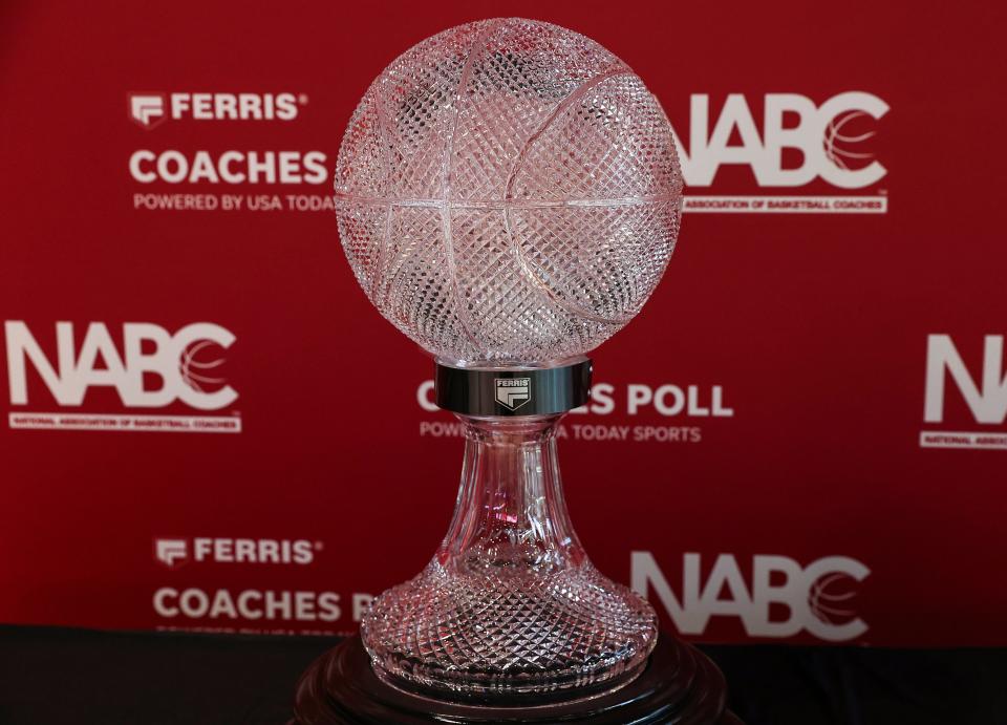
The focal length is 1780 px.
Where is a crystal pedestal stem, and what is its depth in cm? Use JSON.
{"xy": [510, 589], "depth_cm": 127.4}
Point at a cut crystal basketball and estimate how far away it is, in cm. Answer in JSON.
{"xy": [509, 192], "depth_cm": 115.8}
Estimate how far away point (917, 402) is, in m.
1.817
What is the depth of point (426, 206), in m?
1.170
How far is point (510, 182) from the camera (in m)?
1.158
